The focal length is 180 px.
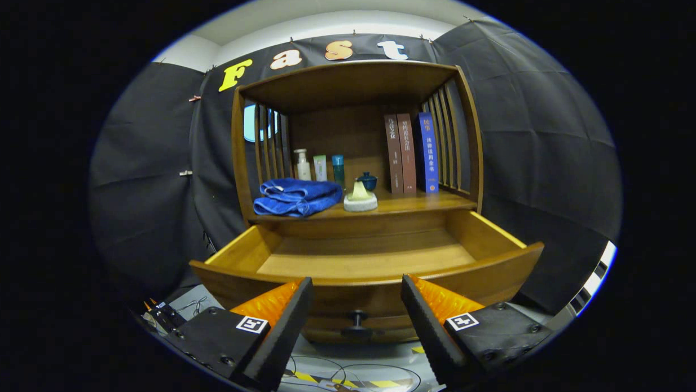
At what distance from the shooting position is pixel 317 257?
0.412 metres

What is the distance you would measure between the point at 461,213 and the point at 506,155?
0.588m

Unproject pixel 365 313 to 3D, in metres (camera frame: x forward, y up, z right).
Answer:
(0.172, -0.156, 0.018)

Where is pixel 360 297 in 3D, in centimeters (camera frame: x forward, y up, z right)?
(16.7, -12.3, 1.2)

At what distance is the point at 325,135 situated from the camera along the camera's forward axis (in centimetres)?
68.2

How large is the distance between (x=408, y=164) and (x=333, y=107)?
38.4 centimetres

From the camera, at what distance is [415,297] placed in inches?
3.63

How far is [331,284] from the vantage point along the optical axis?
0.550ft

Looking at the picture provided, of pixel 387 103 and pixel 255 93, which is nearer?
pixel 255 93

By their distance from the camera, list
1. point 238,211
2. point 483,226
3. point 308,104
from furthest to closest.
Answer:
point 238,211 → point 308,104 → point 483,226

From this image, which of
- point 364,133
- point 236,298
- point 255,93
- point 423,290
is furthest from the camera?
point 364,133

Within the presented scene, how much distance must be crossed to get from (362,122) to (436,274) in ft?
2.130

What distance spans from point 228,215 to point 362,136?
3.571ft

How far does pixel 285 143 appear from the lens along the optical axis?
0.677 meters

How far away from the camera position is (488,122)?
26.44 inches

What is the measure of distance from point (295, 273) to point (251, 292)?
17.3 cm

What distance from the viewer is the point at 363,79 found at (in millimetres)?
390

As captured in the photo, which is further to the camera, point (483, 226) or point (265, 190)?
point (265, 190)

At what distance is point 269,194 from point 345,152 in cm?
36.7

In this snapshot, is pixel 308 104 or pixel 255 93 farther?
pixel 308 104

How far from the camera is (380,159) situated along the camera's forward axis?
67.9cm

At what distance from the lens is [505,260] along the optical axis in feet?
0.469

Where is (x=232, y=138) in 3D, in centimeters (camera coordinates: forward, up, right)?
(34.5, 15.5, -26.6)
